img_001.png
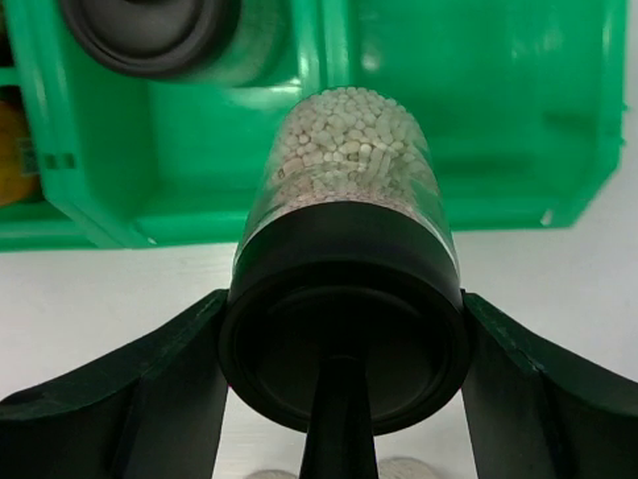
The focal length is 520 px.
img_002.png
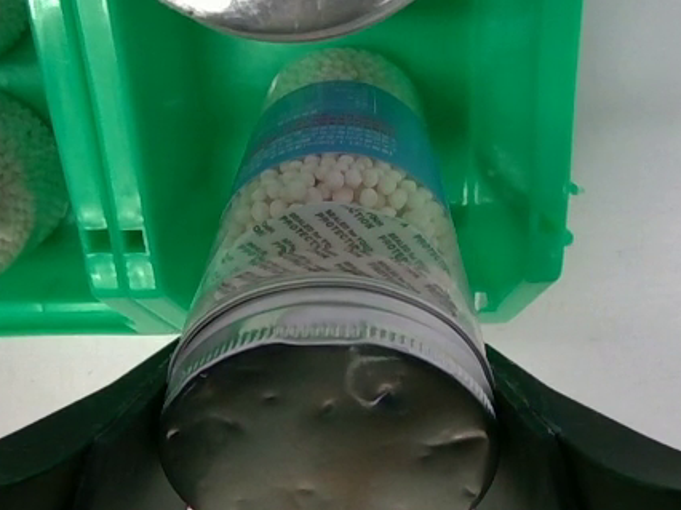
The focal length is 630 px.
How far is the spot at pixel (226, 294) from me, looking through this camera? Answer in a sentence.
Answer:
It's 0.109 metres away.
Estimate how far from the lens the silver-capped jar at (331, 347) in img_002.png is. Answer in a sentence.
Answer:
The silver-capped jar at (331, 347) in img_002.png sits about 0.092 metres away.
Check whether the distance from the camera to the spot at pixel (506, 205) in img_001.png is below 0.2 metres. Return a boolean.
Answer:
false
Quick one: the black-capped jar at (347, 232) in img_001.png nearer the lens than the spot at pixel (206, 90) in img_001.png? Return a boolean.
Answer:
true
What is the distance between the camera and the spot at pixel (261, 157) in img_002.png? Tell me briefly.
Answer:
About 0.155 metres from the camera.
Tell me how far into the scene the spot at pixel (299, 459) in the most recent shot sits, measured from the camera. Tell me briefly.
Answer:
0.100 metres or so.
